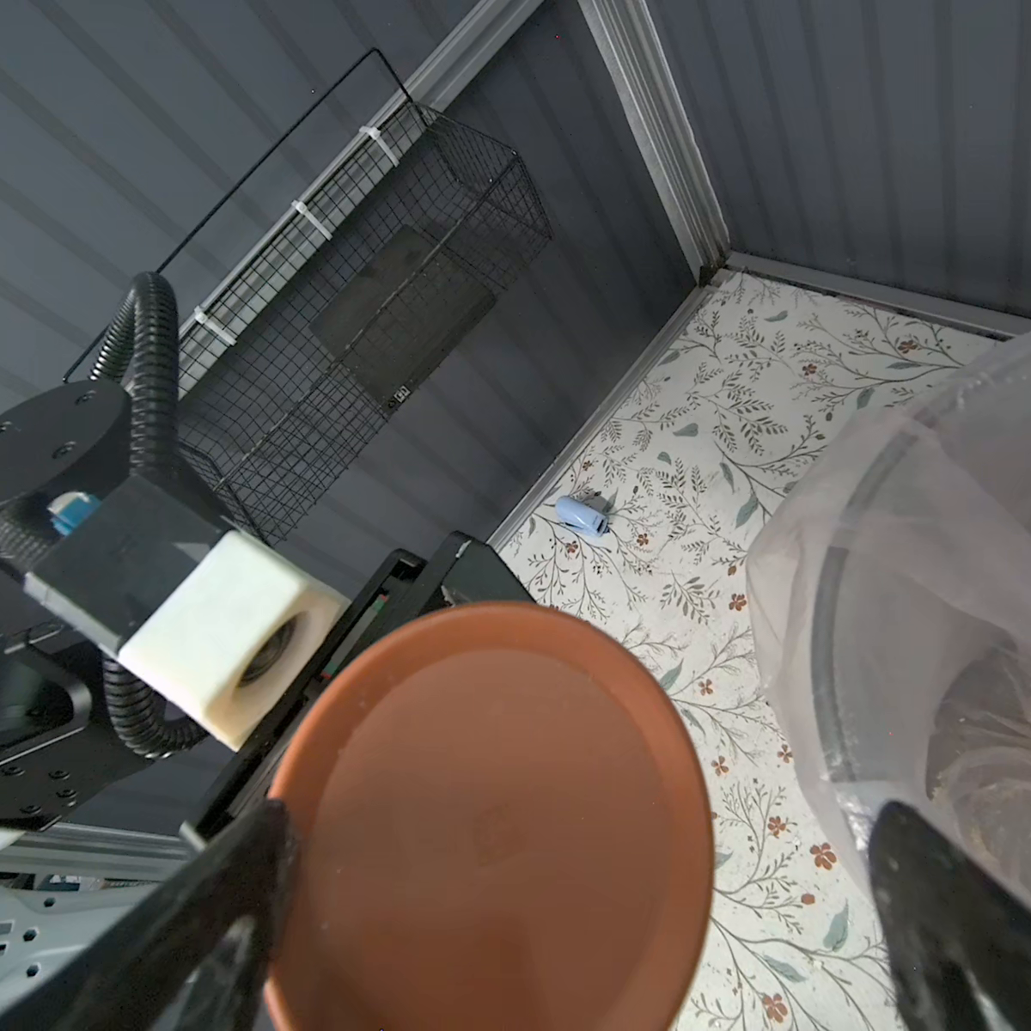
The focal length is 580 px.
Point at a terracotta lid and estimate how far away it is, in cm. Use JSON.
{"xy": [488, 785], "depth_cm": 10.1}
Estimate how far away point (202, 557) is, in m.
0.115
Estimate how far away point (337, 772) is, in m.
0.098
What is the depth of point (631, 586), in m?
0.610
